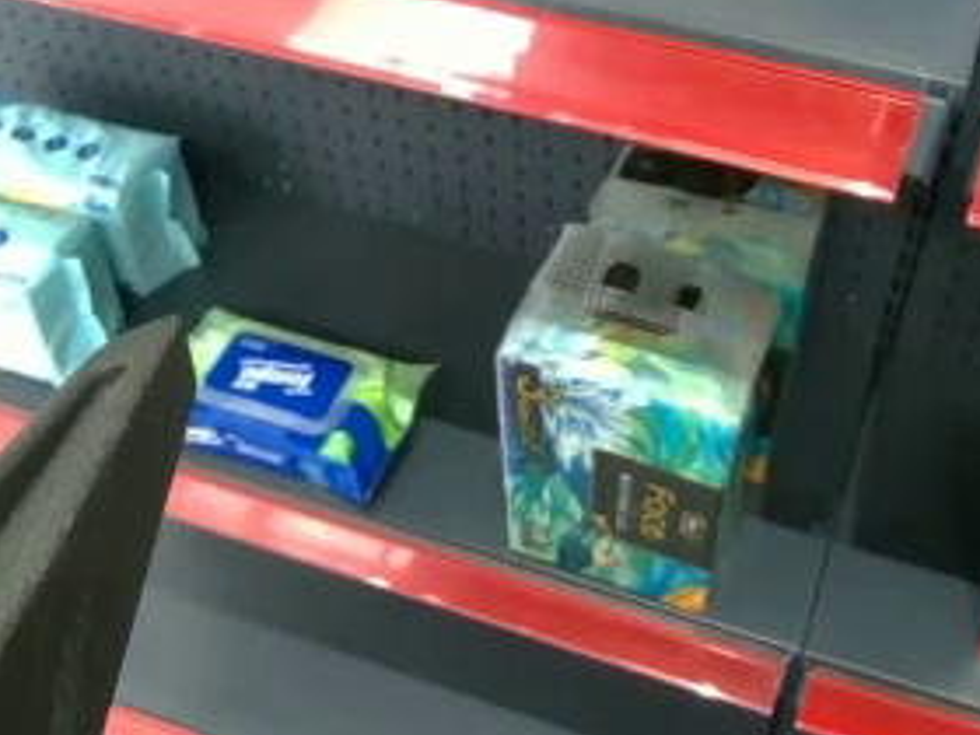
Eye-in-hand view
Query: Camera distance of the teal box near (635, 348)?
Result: Estimated at 59.9 cm.
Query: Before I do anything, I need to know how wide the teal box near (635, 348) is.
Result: My estimate is 13.4 cm.
